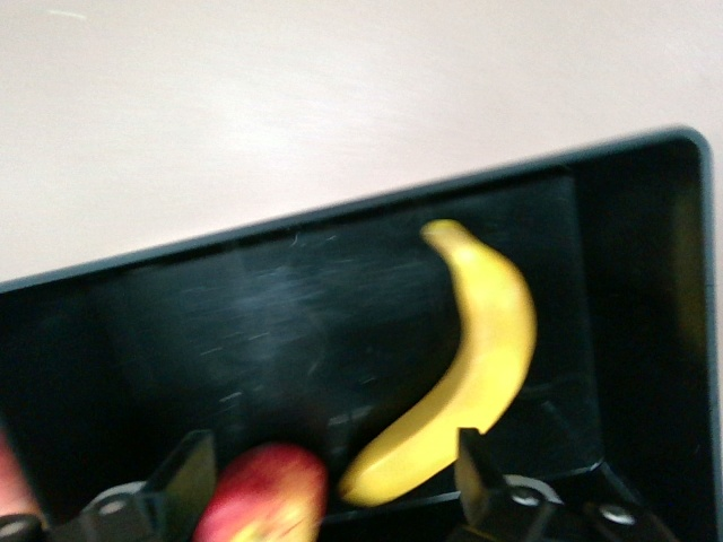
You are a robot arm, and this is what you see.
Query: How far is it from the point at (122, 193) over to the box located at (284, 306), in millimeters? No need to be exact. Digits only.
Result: 122
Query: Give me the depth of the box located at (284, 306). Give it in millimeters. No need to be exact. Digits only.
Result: 285
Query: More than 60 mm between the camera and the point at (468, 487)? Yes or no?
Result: yes
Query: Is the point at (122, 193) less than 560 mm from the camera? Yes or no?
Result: yes
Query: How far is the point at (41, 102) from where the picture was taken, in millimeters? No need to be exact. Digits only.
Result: 257
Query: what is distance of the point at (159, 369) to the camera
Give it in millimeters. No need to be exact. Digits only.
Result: 297
